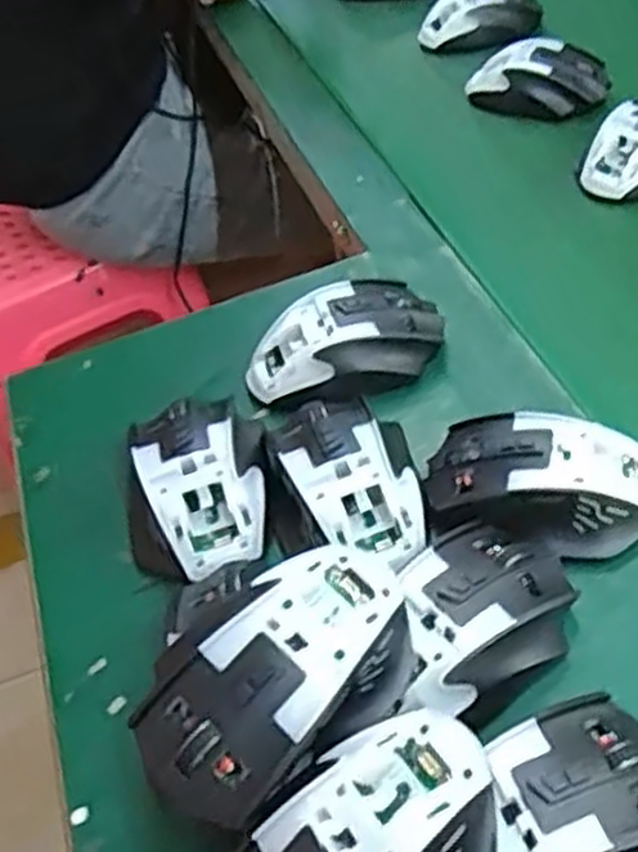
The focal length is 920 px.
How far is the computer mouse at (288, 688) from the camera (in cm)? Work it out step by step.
Edge pixels: (148, 781), (399, 581)
Actual size ≈ 12.6 cm
Apparent size = √((399 - 148)² + (781 - 581)²) = 321 px
Distance from the camera = focal length · actual size / apparent size = 920 · 12.6 / 321 = 36.1 cm
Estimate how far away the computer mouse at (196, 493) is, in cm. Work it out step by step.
Edge pixels: (188, 399), (188, 585)
Actual size ≈ 9.7 cm
Apparent size = 585 - 399 = 186 px
Distance from the camera = focal length · actual size / apparent size = 920 · 9.7 / 186 = 48.0 cm
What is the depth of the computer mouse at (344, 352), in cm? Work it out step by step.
Edge pixels: (248, 364), (445, 330)
Actual size ≈ 11.7 cm
Apparent size = √((445 - 248)² + (364 - 330)²) = 200 px
Distance from the camera = focal length · actual size / apparent size = 920 · 11.7 / 200 = 53.8 cm
